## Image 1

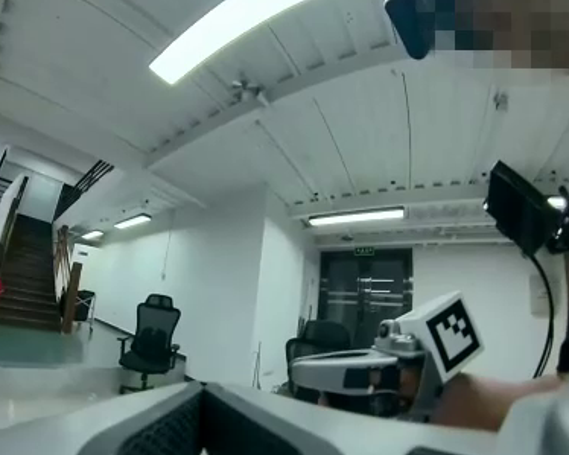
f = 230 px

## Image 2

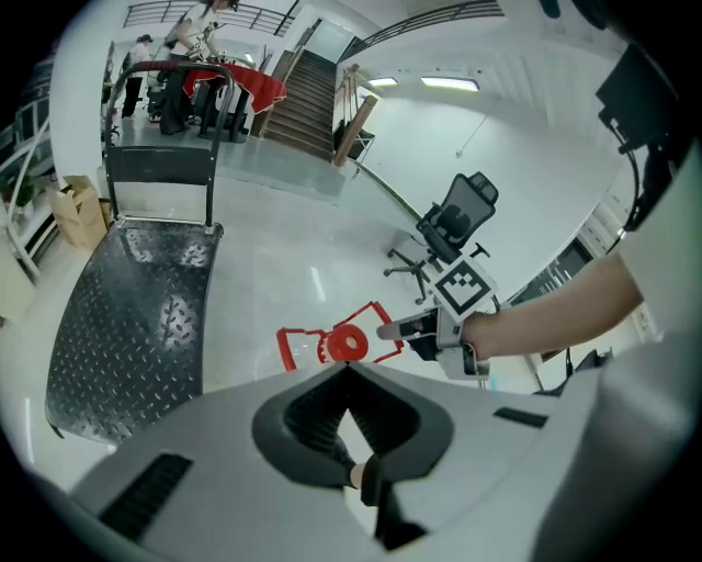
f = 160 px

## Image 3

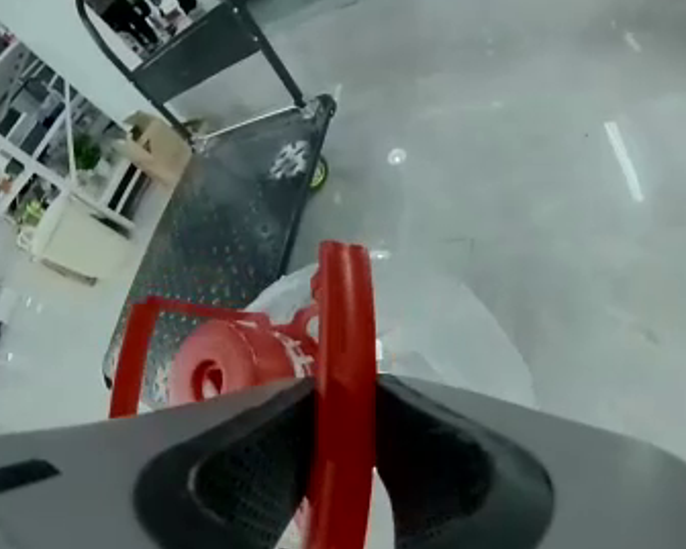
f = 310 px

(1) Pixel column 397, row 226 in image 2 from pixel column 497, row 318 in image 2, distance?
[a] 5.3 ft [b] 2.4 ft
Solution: a
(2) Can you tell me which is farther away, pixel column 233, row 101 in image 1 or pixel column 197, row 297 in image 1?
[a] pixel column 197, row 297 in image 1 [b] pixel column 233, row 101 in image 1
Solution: a
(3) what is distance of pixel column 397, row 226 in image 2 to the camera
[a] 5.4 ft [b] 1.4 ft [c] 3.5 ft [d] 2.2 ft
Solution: a
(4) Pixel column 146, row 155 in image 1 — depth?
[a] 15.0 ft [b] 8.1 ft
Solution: b
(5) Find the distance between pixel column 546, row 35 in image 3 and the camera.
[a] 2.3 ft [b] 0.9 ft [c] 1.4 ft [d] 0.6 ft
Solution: a
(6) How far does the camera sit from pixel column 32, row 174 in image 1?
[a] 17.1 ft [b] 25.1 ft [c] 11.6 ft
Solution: a
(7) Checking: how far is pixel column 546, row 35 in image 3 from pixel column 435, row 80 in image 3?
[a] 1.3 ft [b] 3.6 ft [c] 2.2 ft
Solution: a
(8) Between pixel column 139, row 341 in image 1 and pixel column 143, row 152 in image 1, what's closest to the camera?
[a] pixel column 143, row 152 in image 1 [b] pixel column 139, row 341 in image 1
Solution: b
